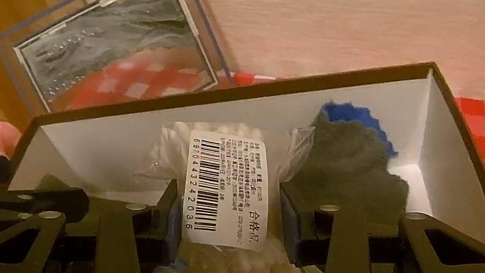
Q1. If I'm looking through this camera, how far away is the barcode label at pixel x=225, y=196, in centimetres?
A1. Roughly 12.2 centimetres.

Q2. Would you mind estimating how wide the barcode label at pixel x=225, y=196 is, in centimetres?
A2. Roughly 2.7 centimetres.

